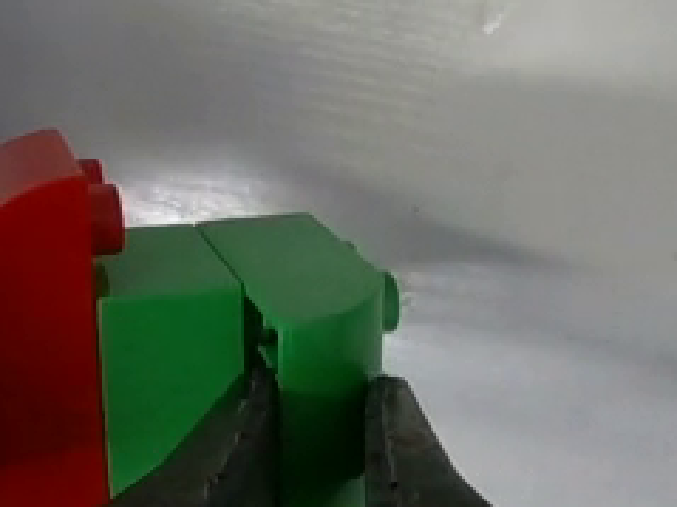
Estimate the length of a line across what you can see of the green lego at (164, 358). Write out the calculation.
True size ≈ 1.8 cm
Edges: (103, 362), (244, 354)
Size in the image = √((244 − 103)² + (362 − 354)²) = 141 px
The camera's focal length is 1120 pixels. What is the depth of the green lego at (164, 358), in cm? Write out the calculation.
Distance from the camera = focal length × true size ÷ size in the image = 1120 × 1.8 ÷ 141 = 14.3 cm
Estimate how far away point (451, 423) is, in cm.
23.3
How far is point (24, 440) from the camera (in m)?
0.144
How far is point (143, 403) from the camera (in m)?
0.145
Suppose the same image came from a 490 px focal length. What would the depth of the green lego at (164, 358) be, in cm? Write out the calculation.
Distance from the camera = focal length × true size ÷ size in the image = 490 × 1.8 ÷ 141 = 6.3 cm
